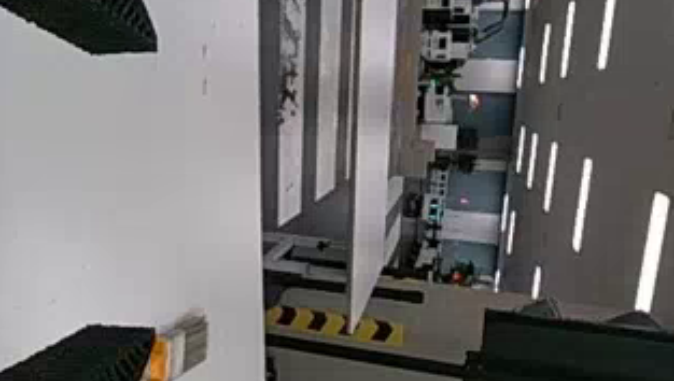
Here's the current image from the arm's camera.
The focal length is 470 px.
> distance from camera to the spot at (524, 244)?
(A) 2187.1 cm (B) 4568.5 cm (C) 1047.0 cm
(C) 1047.0 cm
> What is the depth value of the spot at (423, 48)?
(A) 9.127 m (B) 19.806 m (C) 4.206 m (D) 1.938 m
(A) 9.127 m
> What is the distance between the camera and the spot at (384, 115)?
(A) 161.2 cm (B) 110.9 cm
(A) 161.2 cm
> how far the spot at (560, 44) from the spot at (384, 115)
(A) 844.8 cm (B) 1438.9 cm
(A) 844.8 cm
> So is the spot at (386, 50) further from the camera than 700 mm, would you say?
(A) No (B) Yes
(B) Yes
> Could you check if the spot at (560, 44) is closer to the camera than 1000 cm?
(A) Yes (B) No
(A) Yes
